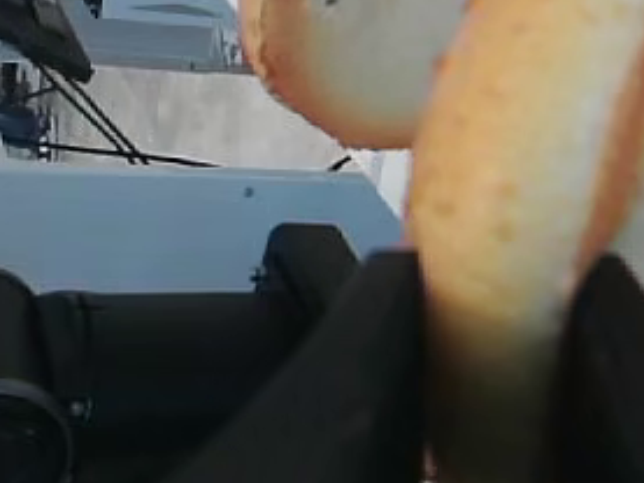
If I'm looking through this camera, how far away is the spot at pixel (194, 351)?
18.3 inches

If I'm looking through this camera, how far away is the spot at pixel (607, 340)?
3.8 inches

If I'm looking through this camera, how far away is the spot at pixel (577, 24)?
4.1 inches

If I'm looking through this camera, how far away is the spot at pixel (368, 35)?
12.0 inches

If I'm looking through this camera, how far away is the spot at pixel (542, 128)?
4.1 inches

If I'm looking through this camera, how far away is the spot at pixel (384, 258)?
4.6 inches

